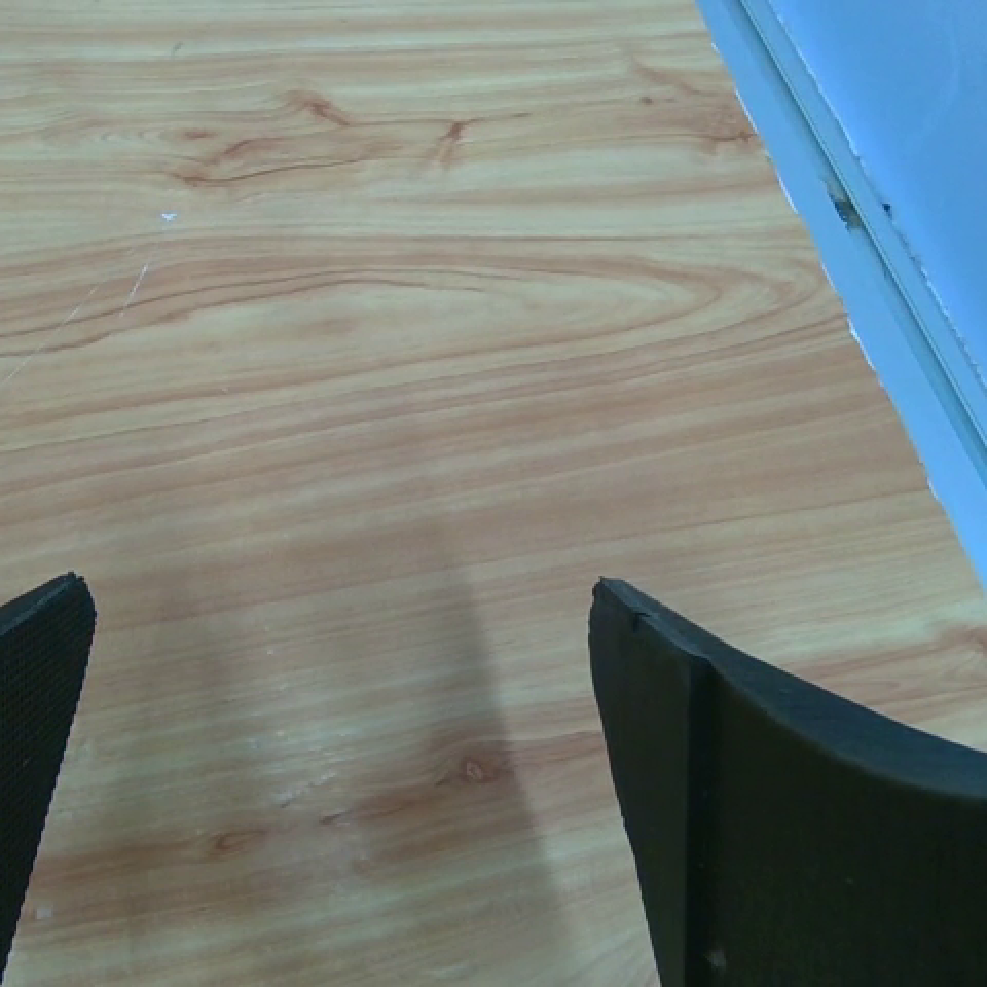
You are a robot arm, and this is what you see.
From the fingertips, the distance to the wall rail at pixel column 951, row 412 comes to two hundred thirty-four millimetres.
